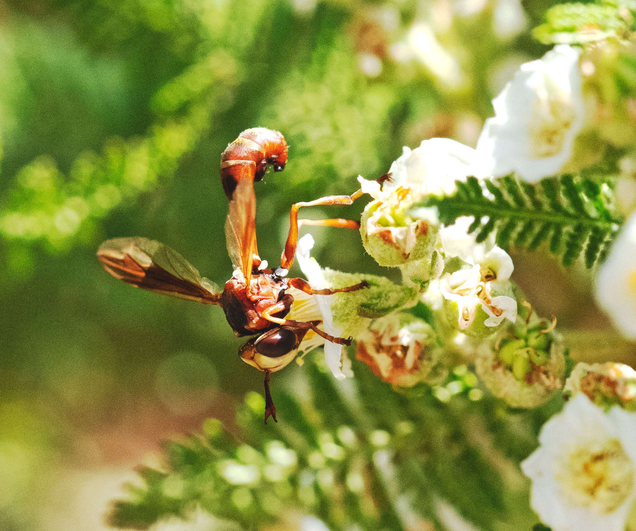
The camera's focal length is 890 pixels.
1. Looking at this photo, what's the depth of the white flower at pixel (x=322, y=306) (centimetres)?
4.1 centimeters
